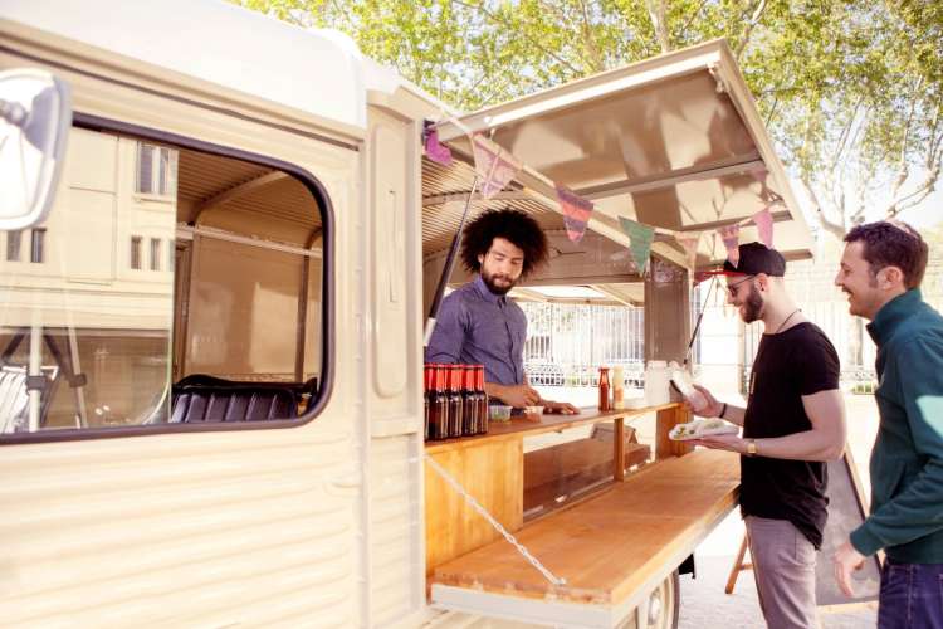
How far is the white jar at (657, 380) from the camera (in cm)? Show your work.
Edges: (658, 360), (657, 405)
Real size ≈ 31.7 cm
Size in the image = √((658 - 657)² + (405 - 360)²) = 45 px
Focal length ≈ 770 px
Distance = focal length × real size / size in the image = 770 × 31.7 / 45 = 542.4 cm
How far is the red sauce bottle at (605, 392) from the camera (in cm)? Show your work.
Edges: (604, 366), (604, 412)
Real size ≈ 27.2 cm
Size in the image = 412 - 366 = 46 px
Distance = focal length × real size / size in the image = 770 × 27.2 / 46 = 455.3 cm
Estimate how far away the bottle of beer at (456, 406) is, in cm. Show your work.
Edges: (455, 364), (454, 438)
Real size ≈ 27.8 cm
Size in the image = √((455 - 454)² + (438 - 364)²) = 74 px
Distance = focal length × real size / size in the image = 770 × 27.8 / 74 = 289.3 cm
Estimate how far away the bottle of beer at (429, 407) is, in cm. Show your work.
Edges: (429, 364), (429, 440)
Real size ≈ 28.1 cm
Size in the image = 440 - 364 = 76 px
Distance = focal length × real size / size in the image = 770 × 28.1 / 76 = 284.7 cm
